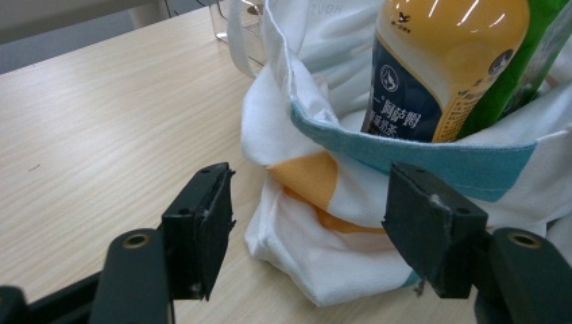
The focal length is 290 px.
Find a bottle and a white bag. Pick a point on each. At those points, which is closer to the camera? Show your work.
Bottle: at (447, 41), depth ≈ 11.5 cm
White bag: at (315, 232), depth ≈ 17.5 cm
Compare the depths: 11.5 < 17.5
Closer to the camera: bottle
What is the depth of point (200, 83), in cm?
32.4
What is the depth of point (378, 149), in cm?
11.0
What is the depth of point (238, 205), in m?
0.211
